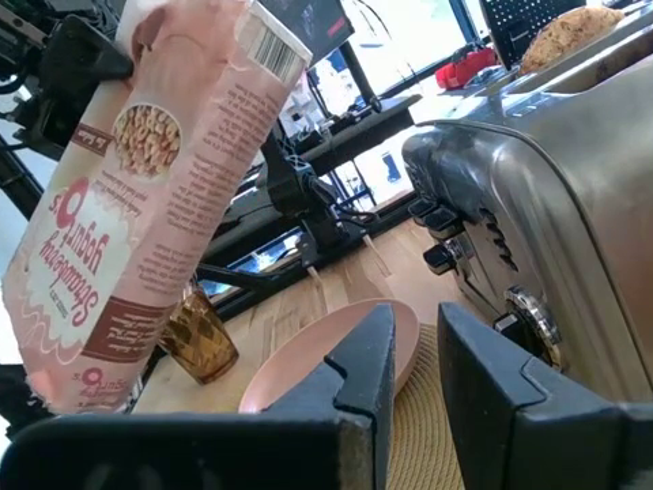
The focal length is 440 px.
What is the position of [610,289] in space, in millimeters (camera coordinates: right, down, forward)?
(130, 20, 188)

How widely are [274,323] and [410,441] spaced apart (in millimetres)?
373

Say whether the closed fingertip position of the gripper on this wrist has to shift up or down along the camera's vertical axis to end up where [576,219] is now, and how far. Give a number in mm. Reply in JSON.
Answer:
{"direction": "up", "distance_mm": 30}

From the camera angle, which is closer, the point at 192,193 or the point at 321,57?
the point at 192,193

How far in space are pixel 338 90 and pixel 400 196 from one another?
2.346 feet

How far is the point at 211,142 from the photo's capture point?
0.893ft

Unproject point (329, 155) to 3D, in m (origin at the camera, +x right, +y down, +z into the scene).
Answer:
(0.012, -0.215, 1.070)

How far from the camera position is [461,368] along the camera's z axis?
0.261 feet

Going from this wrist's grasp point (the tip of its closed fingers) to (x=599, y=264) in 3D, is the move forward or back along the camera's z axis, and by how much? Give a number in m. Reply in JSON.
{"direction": "forward", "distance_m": 0.078}

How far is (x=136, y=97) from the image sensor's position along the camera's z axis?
34.6 centimetres

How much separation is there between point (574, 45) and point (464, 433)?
0.322 meters

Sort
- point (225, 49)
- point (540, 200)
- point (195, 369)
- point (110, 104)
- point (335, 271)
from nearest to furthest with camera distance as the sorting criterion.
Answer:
point (540, 200) < point (225, 49) < point (110, 104) < point (195, 369) < point (335, 271)

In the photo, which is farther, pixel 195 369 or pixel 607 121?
pixel 195 369

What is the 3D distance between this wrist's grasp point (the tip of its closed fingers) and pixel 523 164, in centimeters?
12.2

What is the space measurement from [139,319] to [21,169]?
547 millimetres

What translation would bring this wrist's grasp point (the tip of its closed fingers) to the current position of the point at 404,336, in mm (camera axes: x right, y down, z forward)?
(53, 68, 304)

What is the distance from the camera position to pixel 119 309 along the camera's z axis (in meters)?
0.279

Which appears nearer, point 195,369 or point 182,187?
point 182,187

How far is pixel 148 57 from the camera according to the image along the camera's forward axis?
335 mm

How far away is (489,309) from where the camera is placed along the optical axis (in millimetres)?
373

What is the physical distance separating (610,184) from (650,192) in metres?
0.020

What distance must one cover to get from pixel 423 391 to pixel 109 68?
0.361 metres

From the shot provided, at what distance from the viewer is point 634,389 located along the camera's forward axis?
20.2cm

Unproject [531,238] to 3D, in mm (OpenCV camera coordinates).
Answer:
(96, -3, 196)

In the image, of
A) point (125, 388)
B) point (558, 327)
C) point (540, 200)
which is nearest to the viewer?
point (540, 200)

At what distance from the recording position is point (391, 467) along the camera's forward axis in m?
0.309

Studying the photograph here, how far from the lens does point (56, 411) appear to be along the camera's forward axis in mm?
285
